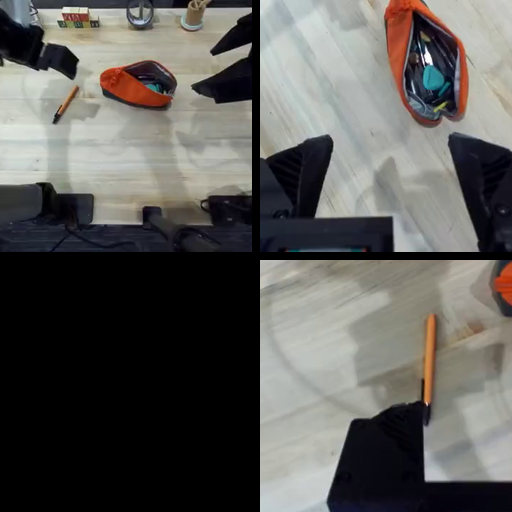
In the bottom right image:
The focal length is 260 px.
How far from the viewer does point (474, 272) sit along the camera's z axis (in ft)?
1.01

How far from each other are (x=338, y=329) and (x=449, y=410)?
0.18 meters

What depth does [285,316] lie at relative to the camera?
1.052 feet

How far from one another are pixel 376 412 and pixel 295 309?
156 millimetres

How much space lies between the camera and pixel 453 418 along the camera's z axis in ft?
1.19

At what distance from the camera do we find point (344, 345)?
33.1 cm

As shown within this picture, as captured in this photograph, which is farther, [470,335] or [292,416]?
[292,416]

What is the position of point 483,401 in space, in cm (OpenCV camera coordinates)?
(13.6, 2.1, 35.6)

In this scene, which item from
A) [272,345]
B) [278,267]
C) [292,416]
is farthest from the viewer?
[292,416]

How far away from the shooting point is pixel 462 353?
0.34 metres

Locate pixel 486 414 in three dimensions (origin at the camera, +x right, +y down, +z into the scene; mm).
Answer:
(144, 41, 362)

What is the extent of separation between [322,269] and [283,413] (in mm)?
180

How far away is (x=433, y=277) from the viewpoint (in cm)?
31.0

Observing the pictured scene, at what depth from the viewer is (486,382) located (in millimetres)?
349

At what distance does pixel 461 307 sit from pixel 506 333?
0.233ft

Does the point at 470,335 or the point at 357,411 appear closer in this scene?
the point at 470,335

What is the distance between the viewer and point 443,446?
37.5cm

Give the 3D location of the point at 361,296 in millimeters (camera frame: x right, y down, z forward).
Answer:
(-28, -103, 315)

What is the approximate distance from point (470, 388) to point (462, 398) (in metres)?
0.02

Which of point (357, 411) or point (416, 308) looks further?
point (357, 411)

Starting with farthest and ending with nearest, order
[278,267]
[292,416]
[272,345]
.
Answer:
[292,416], [272,345], [278,267]

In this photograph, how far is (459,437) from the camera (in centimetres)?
37.1

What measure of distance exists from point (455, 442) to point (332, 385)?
0.19 metres
